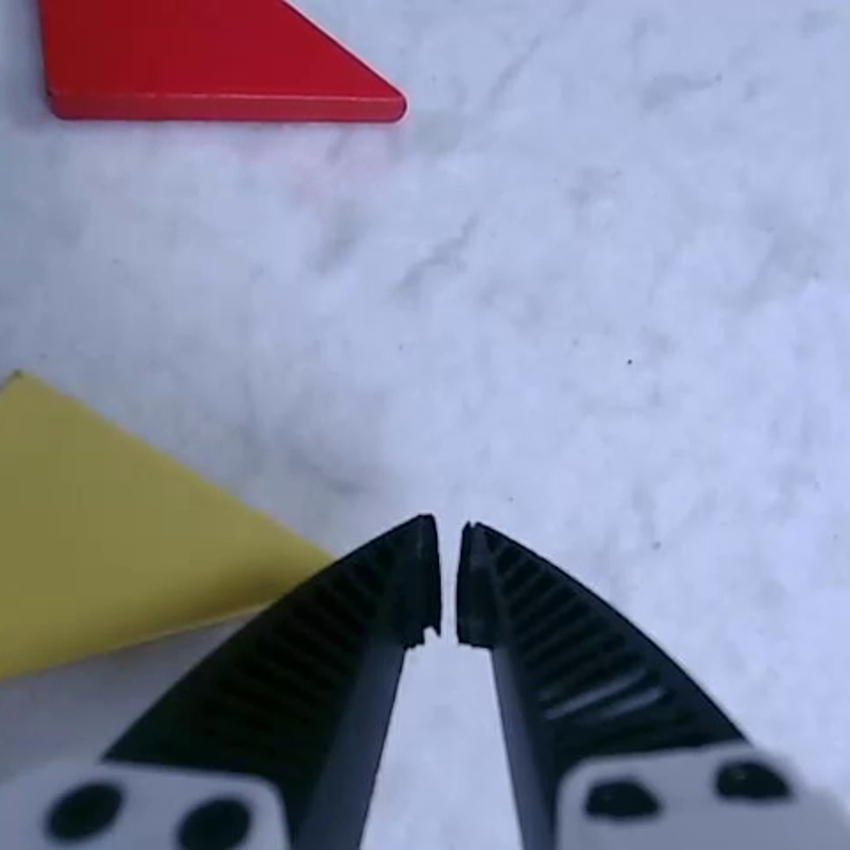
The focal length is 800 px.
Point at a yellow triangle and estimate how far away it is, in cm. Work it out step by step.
Position in the image: (68, 530)
Edges: (54, 388), (123, 646)
Span in the image = √((123 − 54)² + (646 − 388)²) = 267 px
Actual span ≈ 4.5 cm
Depth = focal length × actual span / span in the image = 800 × 4.5 / 267 = 13.5 cm
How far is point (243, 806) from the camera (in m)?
0.074
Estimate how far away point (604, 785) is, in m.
0.076
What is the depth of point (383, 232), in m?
0.168
